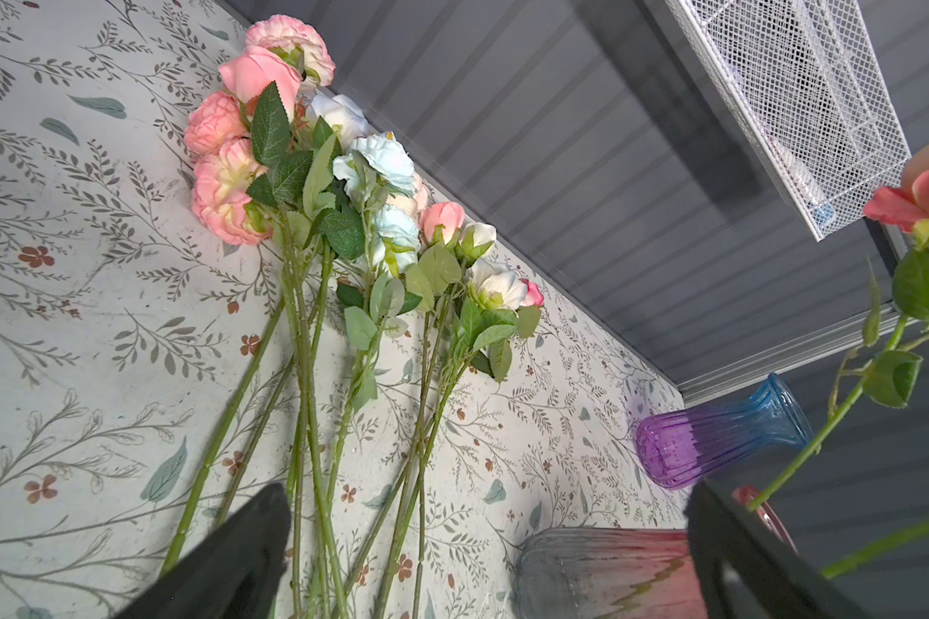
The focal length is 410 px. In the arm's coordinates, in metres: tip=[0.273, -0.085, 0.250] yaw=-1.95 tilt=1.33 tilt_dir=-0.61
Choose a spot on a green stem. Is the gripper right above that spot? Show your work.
Green stem: pixel (277, 394)
Where the gripper would land: (185, 617)
Offset right in the image ≈ 0.003 m
Offset up in the image ≈ 0.121 m
Image right, in the arm's axes = (cos(yaw), sin(yaw)) = (cos(-1.95), sin(-1.95)) = (-0.370, -0.929)
Image up, in the arm's axes = (-sin(yaw), cos(yaw)) = (0.929, -0.370)
Move = offset right × image right + offset up × image up = 0.003 × (-0.370, -0.929) + 0.121 × (0.929, -0.370) = (0.111, -0.048) m
Target = tip + move = (0.273, -0.085) + (0.111, -0.048) = (0.384, -0.133) m
Length of the move = √(0.111² + (-0.048)²) = 0.121 m
Lined up (within 0.02 m)? 0.121 ≥ 0.02, so no
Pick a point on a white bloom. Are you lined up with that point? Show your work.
White bloom: pixel (497, 289)
Where the gripper would land: (185, 617)
Offset right in the image ≈ 0.186 m
Offset up in the image ≈ 0.295 m
Image right, in the arm's axes = (cos(yaw), sin(yaw)) = (cos(-1.95), sin(-1.95)) = (-0.370, -0.929)
Image up, in the arm's axes = (-sin(yaw), cos(yaw)) = (0.929, -0.370)
Move = offset right × image right + offset up × image up = 0.186 × (-0.370, -0.929) + 0.295 × (0.929, -0.370) = (0.205, -0.282) m
Target = tip + move = (0.273, -0.085) + (0.205, -0.282) = (0.478, -0.367) m
Length of the move = √(0.205² + (-0.282)²) = 0.349 m
Lined up (within 0.02 m)? 0.349 ≥ 0.02, so no
